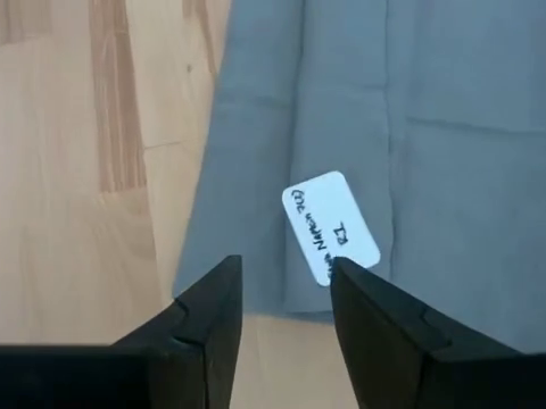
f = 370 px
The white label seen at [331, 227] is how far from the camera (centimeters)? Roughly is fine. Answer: 20
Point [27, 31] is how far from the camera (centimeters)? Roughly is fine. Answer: 21
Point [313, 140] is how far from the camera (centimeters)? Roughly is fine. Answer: 20
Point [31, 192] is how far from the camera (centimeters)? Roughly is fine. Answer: 20
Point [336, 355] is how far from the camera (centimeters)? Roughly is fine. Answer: 19
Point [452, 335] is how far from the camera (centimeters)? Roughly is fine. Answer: 6
